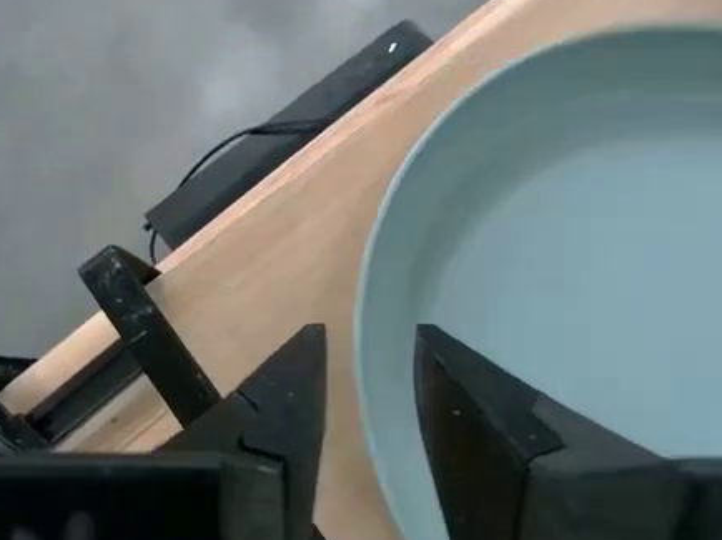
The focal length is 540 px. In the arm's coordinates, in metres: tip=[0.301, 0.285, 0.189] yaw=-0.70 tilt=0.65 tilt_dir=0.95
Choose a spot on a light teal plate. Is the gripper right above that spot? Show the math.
Light teal plate: at (614, 233)
Where the gripper would land: (375, 361)
Offset right in the picture ~ 0.068 m
Offset up in the picture ~ 0.036 m
Picture right, in the arm's axes = (cos(yaw), sin(yaw)) = (cos(-0.70), sin(-0.70)) = (0.765, -0.644)
Picture up, in the arm's axes = (-sin(yaw), cos(yaw)) = (0.644, 0.765)
Move = offset right * picture right + offset up * picture up = 0.068 * (0.765, -0.644) + 0.036 * (0.644, 0.765) = (0.075, -0.016) m
New position = tip + move = (0.301, 0.285) + (0.075, -0.016) = (0.376, 0.269) m
Length of the move = sqrt(0.075**2 + (-0.016)**2) = 0.077 m
Lined up (within 0.02 m)? 0.077 >= 0.02, so no
